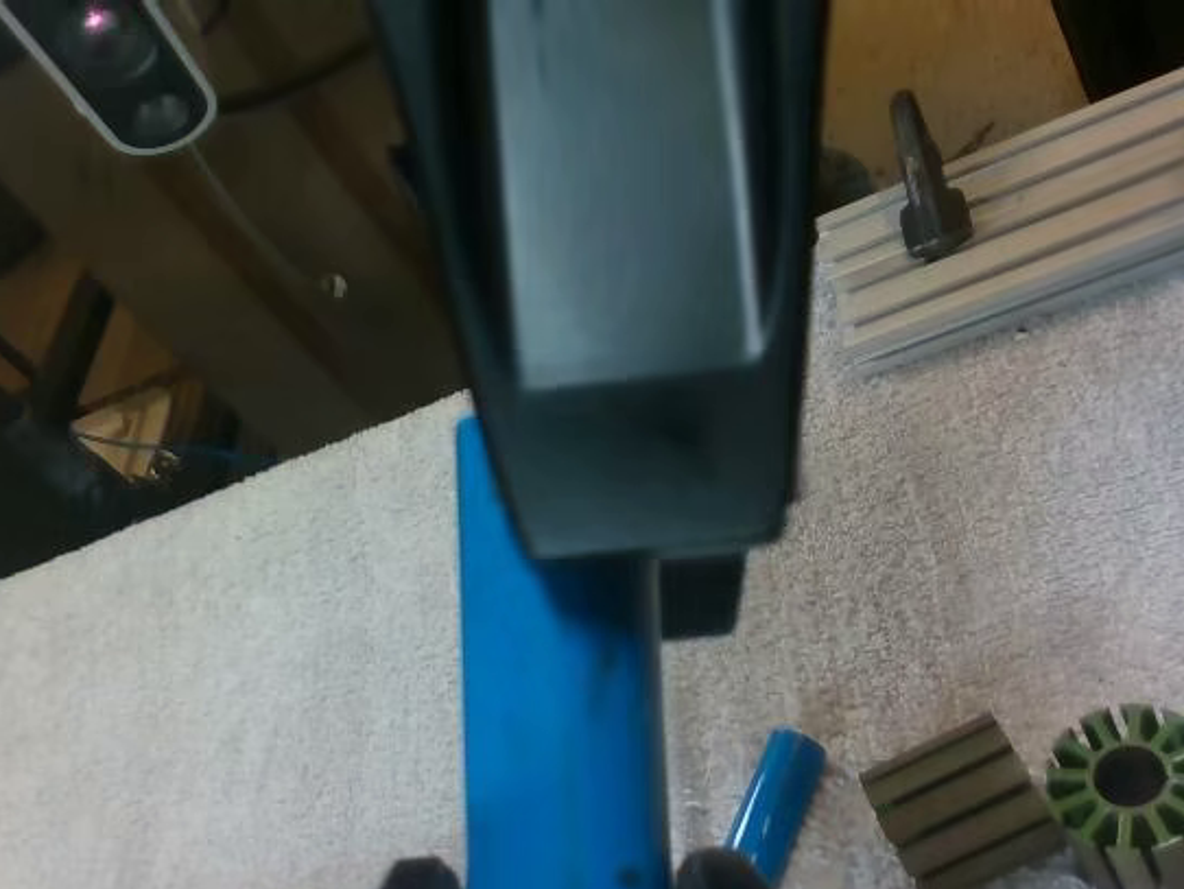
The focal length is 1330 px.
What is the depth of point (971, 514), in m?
0.44
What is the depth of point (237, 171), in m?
1.45
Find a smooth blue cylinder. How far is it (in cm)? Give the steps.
Location: (562, 710)
Edges: (466, 738), (660, 727)
Size in pixels = √((660 - 466)² + (738 - 727)²) = 194 px
Real size ≈ 1.4 cm
Distance from the camera = focal length × real size / size in pixels = 1330 × 1.4 / 194 = 9.6 cm
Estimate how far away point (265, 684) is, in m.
0.58
